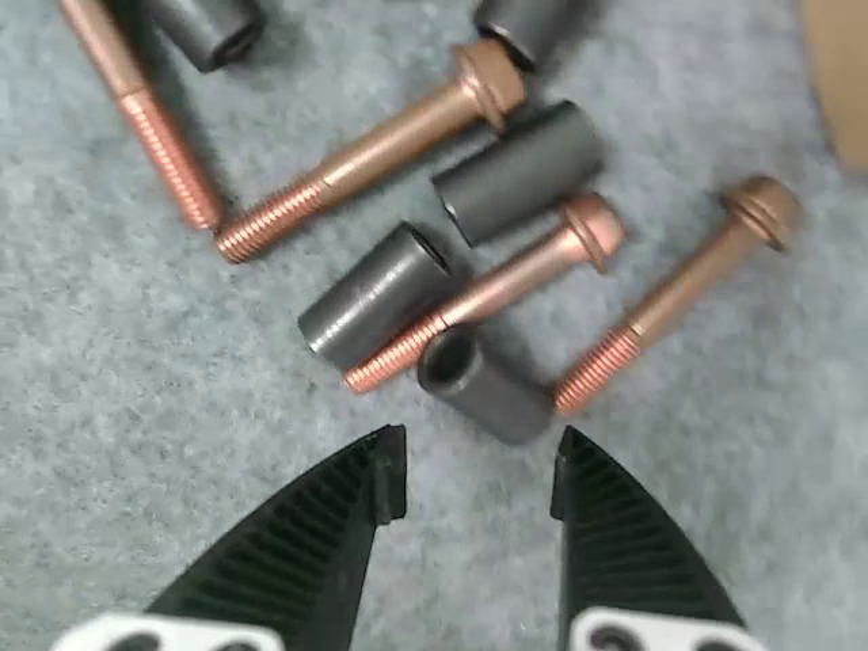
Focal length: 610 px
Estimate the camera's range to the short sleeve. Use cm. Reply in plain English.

Around 14.0 cm.

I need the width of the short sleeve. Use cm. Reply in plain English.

1.8 cm

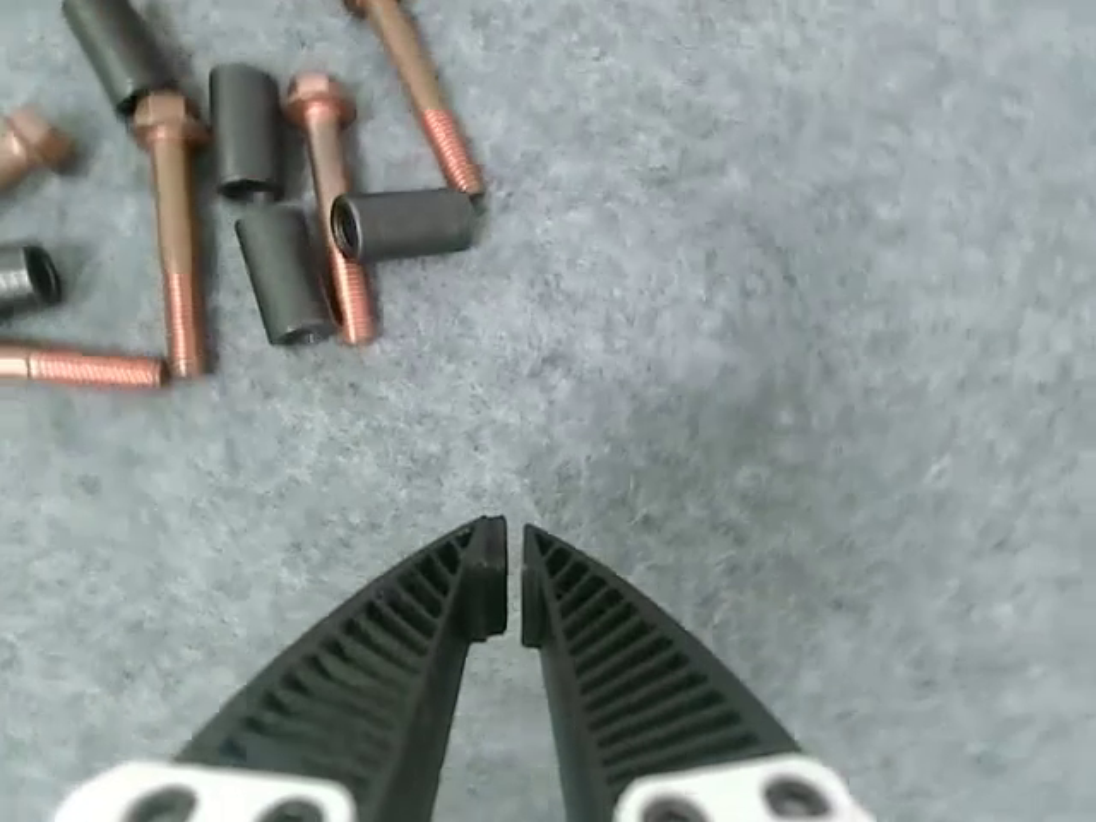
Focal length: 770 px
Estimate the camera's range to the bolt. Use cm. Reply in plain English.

Around 21.3 cm.

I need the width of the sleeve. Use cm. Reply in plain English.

1.7 cm

